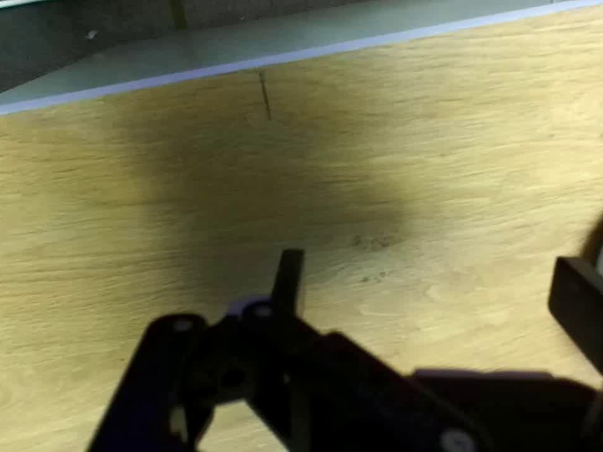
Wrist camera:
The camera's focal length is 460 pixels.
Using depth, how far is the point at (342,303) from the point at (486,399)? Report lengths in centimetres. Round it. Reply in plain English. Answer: That's roughly 23 cm.
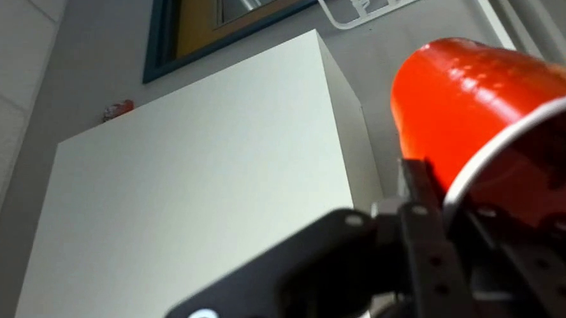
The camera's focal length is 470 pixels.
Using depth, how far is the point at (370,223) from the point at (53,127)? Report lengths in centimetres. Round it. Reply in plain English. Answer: That's roughly 187 cm.
